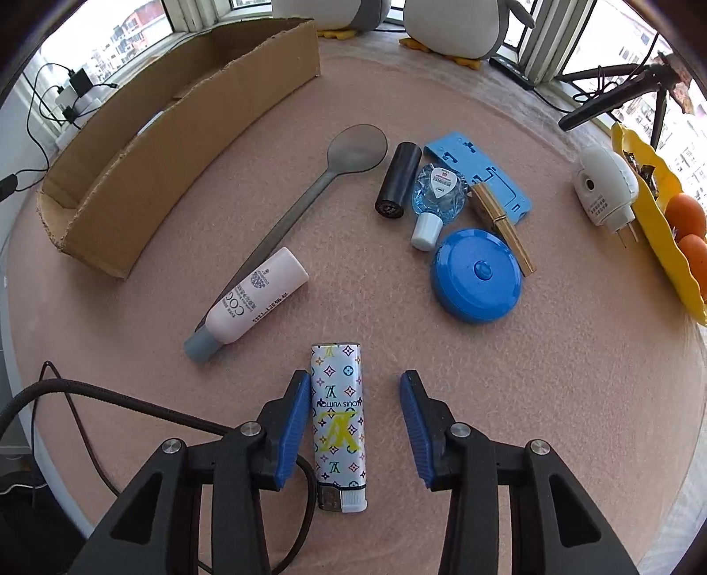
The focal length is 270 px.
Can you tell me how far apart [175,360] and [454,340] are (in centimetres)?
15.0

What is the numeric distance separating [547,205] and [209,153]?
24.4 centimetres

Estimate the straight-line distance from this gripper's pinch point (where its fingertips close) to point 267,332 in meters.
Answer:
0.050

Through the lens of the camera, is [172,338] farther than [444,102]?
No

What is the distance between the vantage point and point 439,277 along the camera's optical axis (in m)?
0.125

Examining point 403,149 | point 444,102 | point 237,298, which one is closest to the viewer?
point 237,298

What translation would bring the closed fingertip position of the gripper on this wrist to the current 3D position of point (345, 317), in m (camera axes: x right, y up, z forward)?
(-0.006, 0.032, 0.004)

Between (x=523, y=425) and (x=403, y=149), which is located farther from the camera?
(x=403, y=149)

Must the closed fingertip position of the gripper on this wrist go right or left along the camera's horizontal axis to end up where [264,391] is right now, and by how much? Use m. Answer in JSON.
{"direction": "left", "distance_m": 0.045}

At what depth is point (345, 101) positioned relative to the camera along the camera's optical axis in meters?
0.176

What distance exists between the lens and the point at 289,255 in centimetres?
12.0

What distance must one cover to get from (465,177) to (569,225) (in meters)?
0.091

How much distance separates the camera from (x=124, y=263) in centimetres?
12.9

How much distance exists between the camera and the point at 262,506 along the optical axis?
10.9cm

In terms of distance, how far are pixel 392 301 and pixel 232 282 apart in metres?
0.084

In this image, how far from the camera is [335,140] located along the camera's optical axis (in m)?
0.153

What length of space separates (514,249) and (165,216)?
0.219 m

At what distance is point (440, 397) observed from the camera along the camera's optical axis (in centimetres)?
12.3

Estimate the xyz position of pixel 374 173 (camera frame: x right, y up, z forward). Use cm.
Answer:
(1.2, 8.3, 15.4)

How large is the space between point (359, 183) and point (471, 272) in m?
0.083

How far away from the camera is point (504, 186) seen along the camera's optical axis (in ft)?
0.487

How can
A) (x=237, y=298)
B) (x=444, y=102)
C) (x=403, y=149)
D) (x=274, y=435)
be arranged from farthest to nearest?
(x=444, y=102), (x=403, y=149), (x=237, y=298), (x=274, y=435)

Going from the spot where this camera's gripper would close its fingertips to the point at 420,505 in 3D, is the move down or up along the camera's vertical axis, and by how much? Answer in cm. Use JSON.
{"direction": "down", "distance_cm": 6.3}

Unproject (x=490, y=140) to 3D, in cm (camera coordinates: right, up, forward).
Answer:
(10.7, 13.2, 16.7)

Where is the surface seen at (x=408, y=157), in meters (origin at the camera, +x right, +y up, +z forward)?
(0.032, 0.088, 0.141)

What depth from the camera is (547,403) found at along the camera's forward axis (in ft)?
0.394
